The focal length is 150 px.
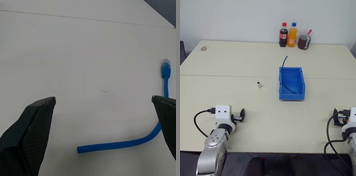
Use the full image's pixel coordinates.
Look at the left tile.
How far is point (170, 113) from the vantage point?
7.8cm

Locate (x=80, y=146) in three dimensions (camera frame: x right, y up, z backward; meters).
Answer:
(-0.007, -0.049, -0.120)

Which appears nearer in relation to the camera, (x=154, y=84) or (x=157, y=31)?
(x=154, y=84)

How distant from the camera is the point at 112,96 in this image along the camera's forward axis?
0.168 m

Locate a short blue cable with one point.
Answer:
[135,141]

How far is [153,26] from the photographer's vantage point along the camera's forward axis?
37.8cm

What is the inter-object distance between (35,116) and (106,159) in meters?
0.079

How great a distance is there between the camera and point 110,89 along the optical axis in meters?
0.177

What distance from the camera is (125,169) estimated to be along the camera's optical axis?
0.113 meters

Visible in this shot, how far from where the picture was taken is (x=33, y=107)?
75 millimetres

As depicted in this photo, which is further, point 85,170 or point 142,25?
point 142,25

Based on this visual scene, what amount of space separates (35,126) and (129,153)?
0.091 metres

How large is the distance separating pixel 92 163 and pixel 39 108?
2.72 inches

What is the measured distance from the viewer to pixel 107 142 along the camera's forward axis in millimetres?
129

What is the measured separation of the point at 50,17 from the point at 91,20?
87 millimetres

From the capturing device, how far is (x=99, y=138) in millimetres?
130

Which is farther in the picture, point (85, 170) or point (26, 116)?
point (85, 170)

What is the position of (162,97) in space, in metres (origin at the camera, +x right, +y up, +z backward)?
(0.050, -0.006, -0.096)
